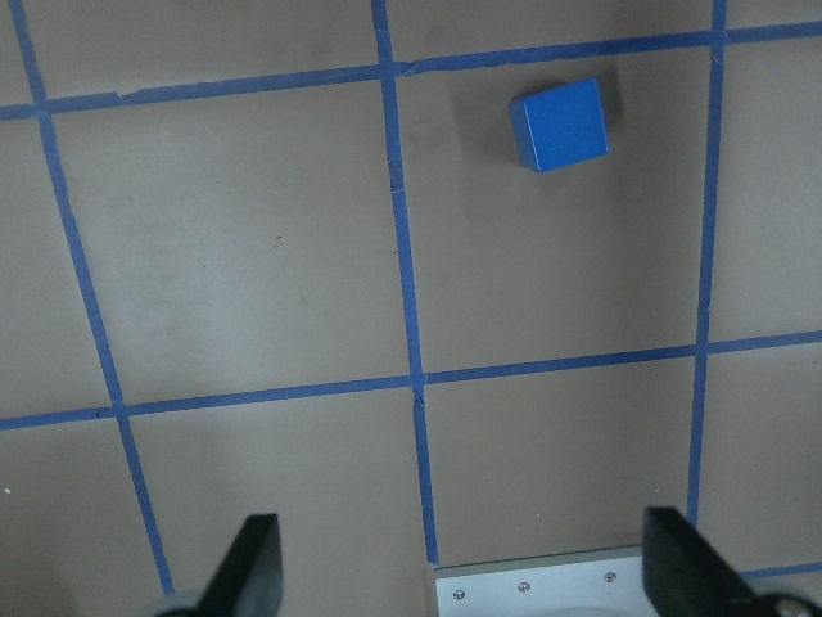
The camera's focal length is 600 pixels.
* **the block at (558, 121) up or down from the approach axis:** up
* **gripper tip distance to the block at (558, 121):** 0.304 m
